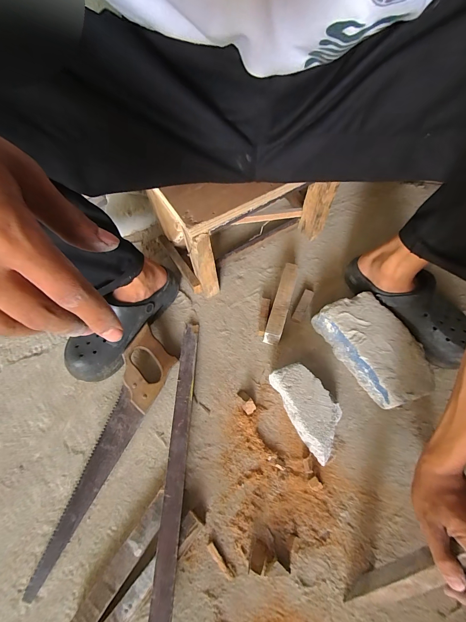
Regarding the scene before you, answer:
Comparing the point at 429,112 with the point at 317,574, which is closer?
the point at 429,112

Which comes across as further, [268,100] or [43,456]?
[43,456]

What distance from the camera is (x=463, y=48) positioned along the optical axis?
24.5 centimetres

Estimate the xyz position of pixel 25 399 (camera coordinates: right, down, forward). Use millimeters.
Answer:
(-398, 169, 543)

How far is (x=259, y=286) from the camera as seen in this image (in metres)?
0.636

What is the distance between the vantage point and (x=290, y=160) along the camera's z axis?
394 millimetres

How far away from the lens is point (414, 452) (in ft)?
1.552

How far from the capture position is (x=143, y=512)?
449 mm

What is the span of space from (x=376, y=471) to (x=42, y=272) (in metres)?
0.548

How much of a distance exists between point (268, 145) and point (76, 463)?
1.949ft

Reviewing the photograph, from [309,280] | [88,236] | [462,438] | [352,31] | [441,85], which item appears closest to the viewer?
[88,236]

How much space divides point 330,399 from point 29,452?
1.743ft

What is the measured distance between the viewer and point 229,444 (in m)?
0.498

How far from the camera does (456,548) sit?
314 millimetres

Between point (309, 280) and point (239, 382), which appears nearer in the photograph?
point (239, 382)

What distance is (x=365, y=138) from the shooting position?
0.332 m

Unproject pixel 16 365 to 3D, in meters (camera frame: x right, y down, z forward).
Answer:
(-0.441, 0.111, 0.575)

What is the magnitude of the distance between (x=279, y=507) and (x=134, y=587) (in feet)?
0.765

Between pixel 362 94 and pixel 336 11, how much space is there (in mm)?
115

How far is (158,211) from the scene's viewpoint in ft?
1.969

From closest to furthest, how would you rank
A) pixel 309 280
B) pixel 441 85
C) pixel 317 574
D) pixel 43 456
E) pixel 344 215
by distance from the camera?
pixel 441 85, pixel 317 574, pixel 43 456, pixel 309 280, pixel 344 215

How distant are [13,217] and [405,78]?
1.195 ft

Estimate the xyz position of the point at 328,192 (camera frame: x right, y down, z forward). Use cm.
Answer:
(18.7, -23.2, 55.3)
